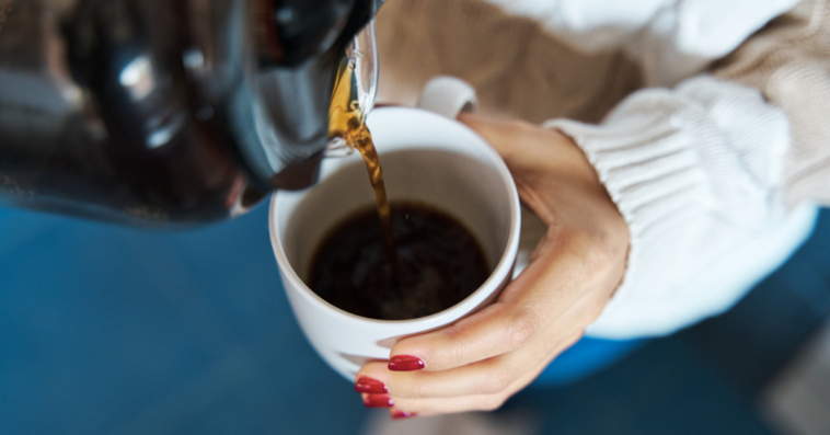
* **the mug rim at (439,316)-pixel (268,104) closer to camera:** pixel (268,104)
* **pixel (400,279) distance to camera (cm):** 29.1
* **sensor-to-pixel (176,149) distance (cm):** 16.3
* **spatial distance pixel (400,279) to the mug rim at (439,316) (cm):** 8.5
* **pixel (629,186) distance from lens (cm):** 28.4
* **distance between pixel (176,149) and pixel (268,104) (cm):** 2.7
